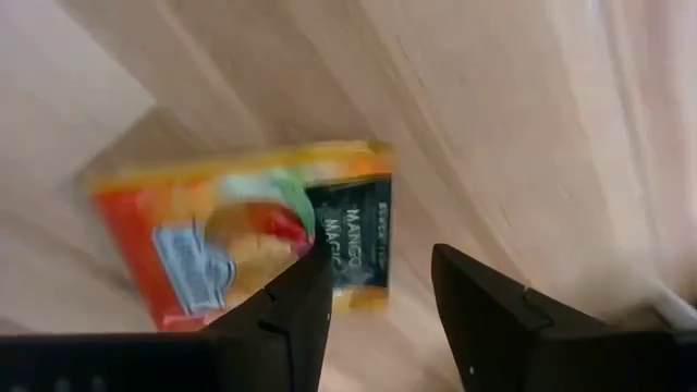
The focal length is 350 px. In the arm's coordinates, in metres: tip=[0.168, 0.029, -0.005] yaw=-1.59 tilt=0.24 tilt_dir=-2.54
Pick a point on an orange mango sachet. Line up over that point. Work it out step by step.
Orange mango sachet: pixel (245, 233)
Going straight down, the gripper lands at: (386, 247)
Error right in the image ≈ -0.042 m
Error up in the image ≈ 0.010 m
Image right, in the arm's axes = (cos(yaw), sin(yaw)) = (cos(-1.59), sin(-1.59)) = (-0.019, -1.000)
Image up, in the arm's axes = (-sin(yaw), cos(yaw)) = (1.000, -0.019)
Move = error right * image right + error up * image up = -0.042 * (-0.019, -1.000) + 0.010 * (1.000, -0.019) = (0.011, 0.042) m
Goal = tip + move = (0.168, 0.029) + (0.011, 0.042) = (0.179, 0.071) m
Distance to move = sqrt(0.011^2 + 0.042^2) = 0.043 m
Lined up before moving (within 0.02 m)? 0.043 >= 0.02, so no
